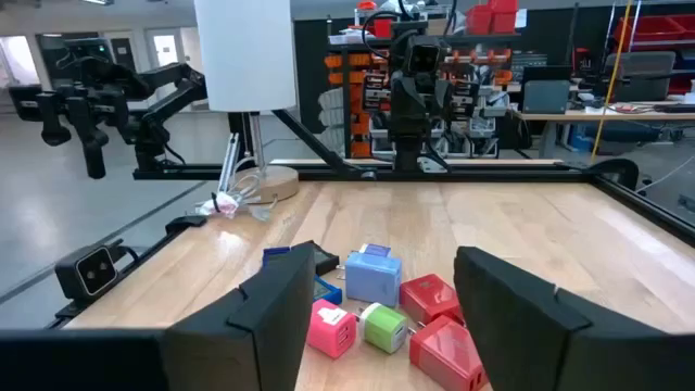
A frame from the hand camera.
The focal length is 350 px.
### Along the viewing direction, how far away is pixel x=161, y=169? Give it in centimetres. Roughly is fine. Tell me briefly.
The depth is 85 centimeters.

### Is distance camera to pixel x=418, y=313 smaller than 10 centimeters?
No.

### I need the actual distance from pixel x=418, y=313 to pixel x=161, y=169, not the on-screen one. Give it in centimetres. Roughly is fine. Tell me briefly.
approx 75 centimeters

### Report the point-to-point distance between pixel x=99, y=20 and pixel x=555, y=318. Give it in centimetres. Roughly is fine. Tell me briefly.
That's roughly 602 centimeters.

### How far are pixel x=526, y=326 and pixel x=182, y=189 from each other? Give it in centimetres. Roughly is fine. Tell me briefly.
Approximately 89 centimeters.

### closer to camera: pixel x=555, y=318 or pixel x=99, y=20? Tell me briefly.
Pixel x=555, y=318 is closest.

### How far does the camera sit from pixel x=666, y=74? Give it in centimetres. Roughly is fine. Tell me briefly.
It's about 299 centimeters away.

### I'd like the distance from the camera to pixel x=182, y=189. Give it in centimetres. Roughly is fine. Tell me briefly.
That's 84 centimeters.

